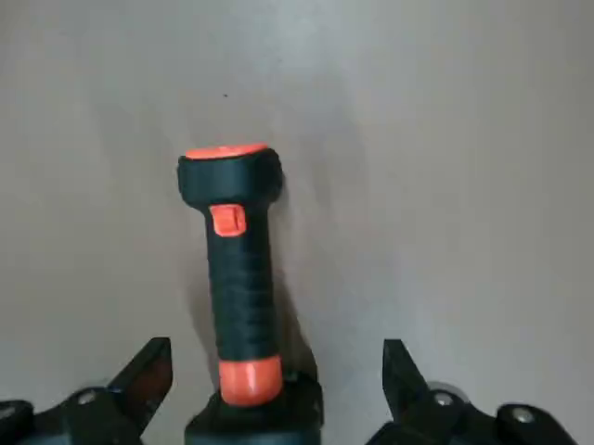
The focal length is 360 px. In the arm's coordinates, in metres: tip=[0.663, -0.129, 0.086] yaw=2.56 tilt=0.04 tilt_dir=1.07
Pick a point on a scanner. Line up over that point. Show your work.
Scanner: pixel (237, 279)
Going straight down, the gripper lands at: (287, 283)
Offset right in the picture ≈ -0.022 m
Offset up in the picture ≈ 0.023 m
Picture right, in the arm's axes = (cos(yaw), sin(yaw)) = (cos(2.56), sin(2.56)) = (-0.836, 0.549)
Picture up, in the arm's axes = (-sin(yaw), cos(yaw)) = (-0.549, -0.836)
Move = offset right × picture right + offset up × picture up = -0.022 × (-0.836, 0.549) + 0.023 × (-0.549, -0.836) = (0.006, -0.031) m
Goal = tip + move = (0.663, -0.129) + (0.006, -0.031) = (0.669, -0.160) m
Distance to move = √(0.006² + (-0.031)²) = 0.032 m
Lined up to begin with (within 0.02 m)? 0.032 ≥ 0.02, so no
